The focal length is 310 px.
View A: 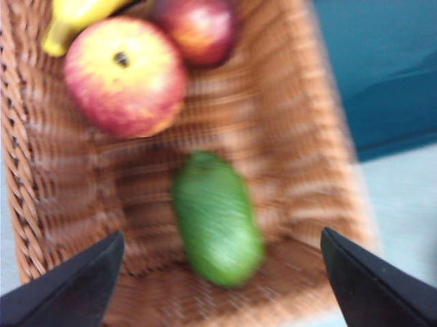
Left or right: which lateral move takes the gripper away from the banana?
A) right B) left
A)
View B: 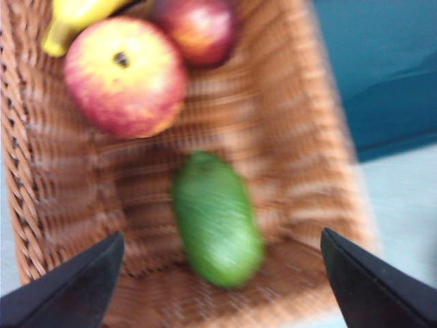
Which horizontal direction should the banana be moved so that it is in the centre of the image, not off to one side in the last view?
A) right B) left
A)
